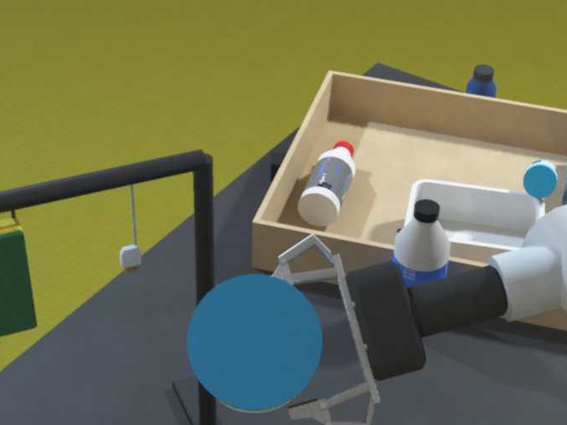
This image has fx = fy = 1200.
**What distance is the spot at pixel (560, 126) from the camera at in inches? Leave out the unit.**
70.1

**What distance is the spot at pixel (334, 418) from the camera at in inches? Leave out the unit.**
54.0

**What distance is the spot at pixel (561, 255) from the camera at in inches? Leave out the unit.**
36.6

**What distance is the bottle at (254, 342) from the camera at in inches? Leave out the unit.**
30.8

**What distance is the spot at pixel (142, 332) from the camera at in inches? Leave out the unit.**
58.2

